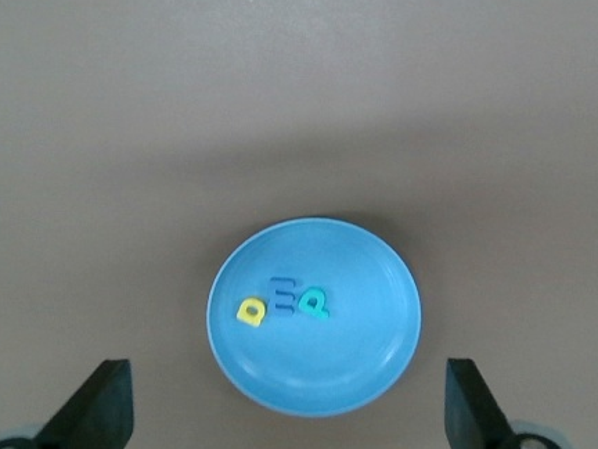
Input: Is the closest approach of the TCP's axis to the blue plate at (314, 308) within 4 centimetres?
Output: No
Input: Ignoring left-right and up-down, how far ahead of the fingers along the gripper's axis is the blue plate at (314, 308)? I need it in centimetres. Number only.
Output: 33.2
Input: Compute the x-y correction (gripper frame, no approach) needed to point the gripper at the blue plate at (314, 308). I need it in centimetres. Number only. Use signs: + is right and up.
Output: [0.1, -9.9]
